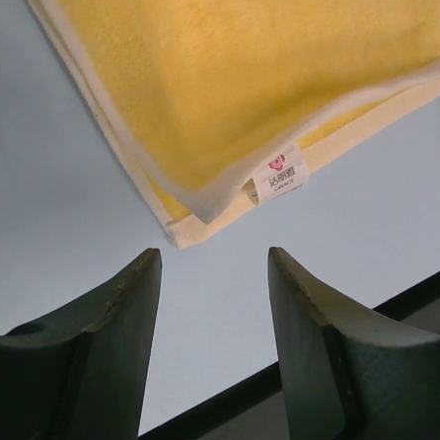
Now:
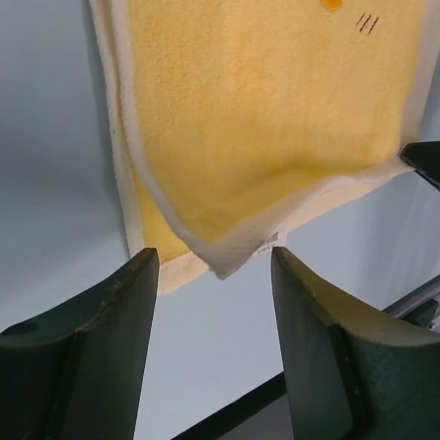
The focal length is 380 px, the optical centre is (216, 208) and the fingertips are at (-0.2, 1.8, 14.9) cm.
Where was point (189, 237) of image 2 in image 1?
[178, 191]
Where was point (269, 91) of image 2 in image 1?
[244, 27]
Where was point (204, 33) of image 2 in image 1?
[144, 0]
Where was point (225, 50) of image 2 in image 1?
[174, 8]
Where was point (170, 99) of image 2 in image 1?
[135, 71]
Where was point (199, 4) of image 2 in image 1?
out of view
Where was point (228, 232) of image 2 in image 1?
[212, 179]
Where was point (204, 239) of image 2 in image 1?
[190, 190]
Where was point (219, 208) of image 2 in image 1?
[213, 158]
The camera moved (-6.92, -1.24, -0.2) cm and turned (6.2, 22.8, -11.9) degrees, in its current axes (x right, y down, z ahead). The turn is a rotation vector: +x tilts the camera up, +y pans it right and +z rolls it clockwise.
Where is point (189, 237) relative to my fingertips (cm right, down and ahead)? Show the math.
Match in image 1: (178, 191)
Lens distortion: small
Without the rotation = (178, 191) rotated by (-6.2, -22.8, 11.9) degrees = (11, 207)
Parallax in x = 11 - 189 = -178 px
Pixels from centre = 11 - 216 = -205 px
Depth = (focal length · move right - pixels from centre · move ahead) / parallax = (380 · (-6.92) - (-205) · (-0.2)) / (-178) = (-2629.6 - 41) / (-178) = -2670.6 / (-178) = 15.0 cm
Right of the camera = (x - centre x) · depth / focal length = (189 - 216) · 15.0 / 380 = -1.1 cm
Down from the camera = (y - centre y) · depth / focal length = (237 - 208) · 15.0 / 380 = 1.1 cm
Offset = (right, down, depth) - fingertips = (-1.1, 1.1, 15.0) - (-0.2, 1.8, 14.9) = (-0.9, -0.7, 0.1) cm
Would closing now pinch that exact spot? maybe
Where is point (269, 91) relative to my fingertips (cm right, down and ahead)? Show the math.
Match in image 1: (244, 27)
Lens distortion: small
Without the rotation = (244, 27) rotated by (-6.2, -22.8, 11.9) degrees = (125, 64)
Parallax in x = 125 - 269 = -144 px
Pixels from centre = 125 - 216 = -91 px
Depth = (focal length · move right - pixels from centre · move ahead) / parallax = (380 · (-6.92) - (-91) · (-0.2)) / (-144) = (-2629.6 - 18.2) / (-144) = -2647.8 / (-144) = 18.4 cm
Right of the camera = (x - centre x) · depth / focal length = (269 - 216) · 18.4 / 380 = 2.6 cm
Down from the camera = (y - centre y) · depth / focal length = (91 - 208) · 18.4 / 380 = -5.7 cm
Offset = (right, down, depth) - fingertips = (2.6, -5.7, 18.4) - (-0.2, 1.8, 14.9) = (2.8, -7.5, 3.5) cm
Would closing now pinch that exact spot? no
